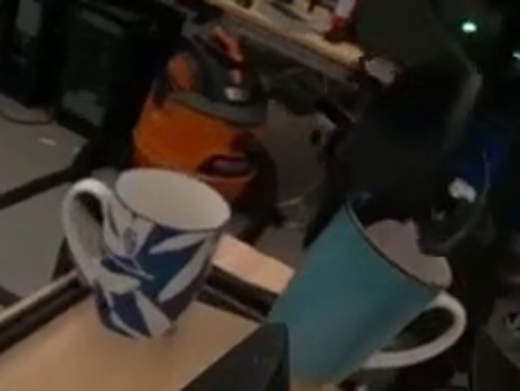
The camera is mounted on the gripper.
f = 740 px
Estimate the distance between the camera and the blue mug at <144, 255>.
Options: 138 millimeters | 263 millimeters | 501 millimeters
501 millimeters
Before I do anything, I need to know how wide the blue mug at <144, 255> is.
Options: 72 millimeters | 111 millimeters | 172 millimeters
111 millimeters
